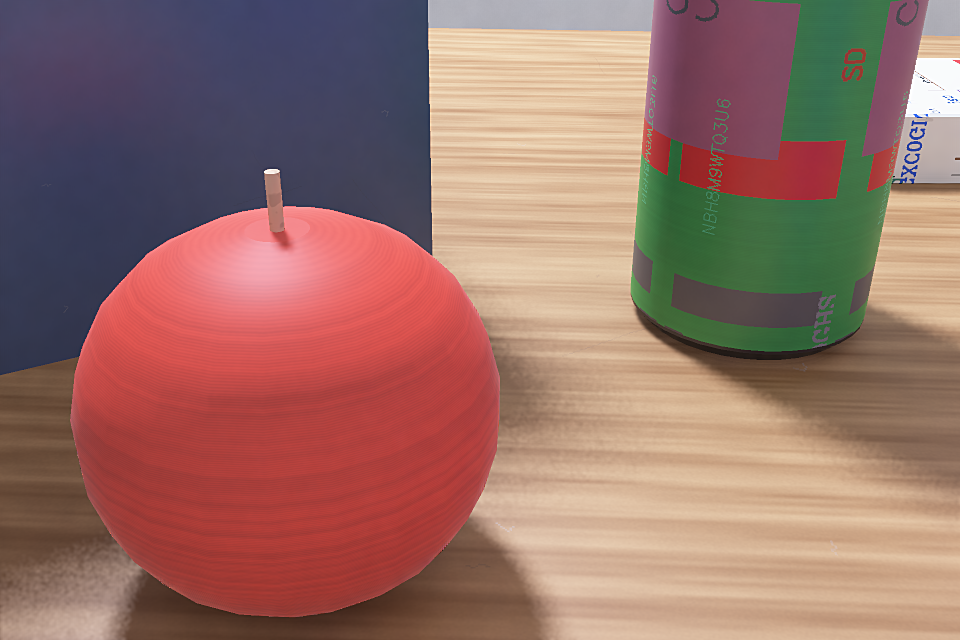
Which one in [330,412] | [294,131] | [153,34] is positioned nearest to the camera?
[330,412]

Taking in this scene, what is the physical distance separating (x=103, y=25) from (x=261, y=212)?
9.4cm

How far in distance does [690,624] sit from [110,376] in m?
0.111

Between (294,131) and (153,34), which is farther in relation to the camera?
(294,131)

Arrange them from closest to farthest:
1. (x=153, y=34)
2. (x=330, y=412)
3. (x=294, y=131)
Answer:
(x=330, y=412)
(x=153, y=34)
(x=294, y=131)

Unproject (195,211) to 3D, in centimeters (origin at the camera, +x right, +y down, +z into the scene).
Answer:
(-7.6, -2.9, 27.3)

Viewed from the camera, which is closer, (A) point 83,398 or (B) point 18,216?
(A) point 83,398

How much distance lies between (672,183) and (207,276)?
14.0 cm

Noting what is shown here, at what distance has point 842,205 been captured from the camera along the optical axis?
0.822 ft

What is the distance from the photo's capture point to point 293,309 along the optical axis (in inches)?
6.13

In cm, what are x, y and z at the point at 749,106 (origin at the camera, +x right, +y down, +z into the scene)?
(6.3, -5.0, 24.0)

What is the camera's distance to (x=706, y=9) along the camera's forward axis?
0.237 meters

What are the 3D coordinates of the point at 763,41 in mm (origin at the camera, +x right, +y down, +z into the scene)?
(65, -63, 232)

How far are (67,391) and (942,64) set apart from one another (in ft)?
1.265

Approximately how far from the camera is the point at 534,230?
0.352 meters

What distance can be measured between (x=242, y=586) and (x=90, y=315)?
0.442 ft

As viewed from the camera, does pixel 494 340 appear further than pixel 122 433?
Yes

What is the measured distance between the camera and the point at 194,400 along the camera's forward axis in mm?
151

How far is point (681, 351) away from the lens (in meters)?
0.277

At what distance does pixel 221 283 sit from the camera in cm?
15.9

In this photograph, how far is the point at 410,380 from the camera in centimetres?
15.9

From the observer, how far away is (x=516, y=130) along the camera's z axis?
45.3cm

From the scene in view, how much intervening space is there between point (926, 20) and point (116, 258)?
64.5cm
